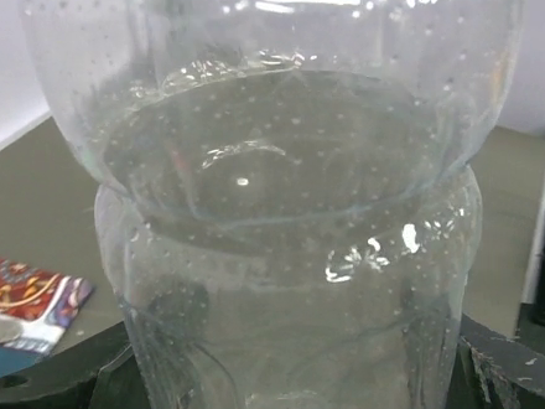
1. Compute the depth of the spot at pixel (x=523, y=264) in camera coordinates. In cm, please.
55.6 centimeters
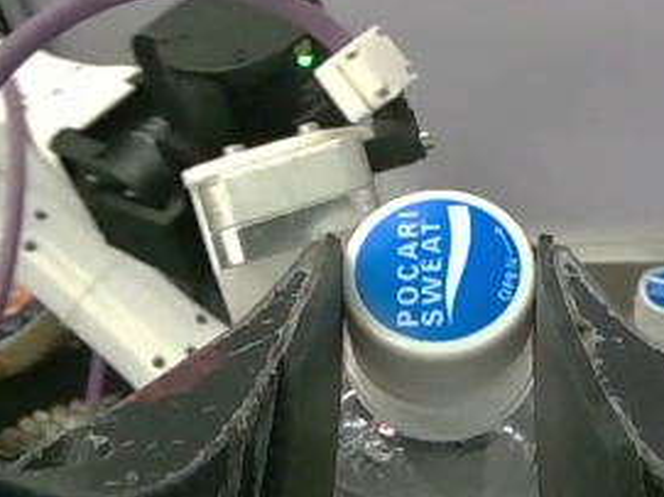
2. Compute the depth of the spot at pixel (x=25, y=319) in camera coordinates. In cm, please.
76.0 centimeters
